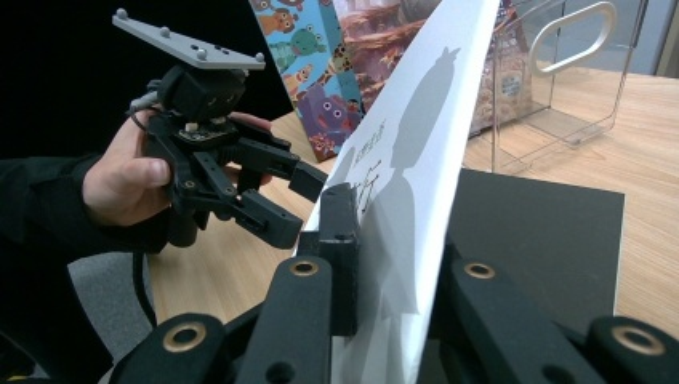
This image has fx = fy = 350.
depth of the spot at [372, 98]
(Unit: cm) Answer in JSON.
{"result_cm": 39}
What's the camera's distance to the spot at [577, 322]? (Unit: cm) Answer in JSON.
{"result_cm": 17}
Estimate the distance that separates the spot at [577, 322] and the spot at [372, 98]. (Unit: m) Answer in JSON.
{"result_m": 0.29}
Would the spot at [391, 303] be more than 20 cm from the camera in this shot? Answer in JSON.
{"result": false}
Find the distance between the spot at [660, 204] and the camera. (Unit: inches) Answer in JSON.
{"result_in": 10}
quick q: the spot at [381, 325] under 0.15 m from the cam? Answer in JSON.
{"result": true}
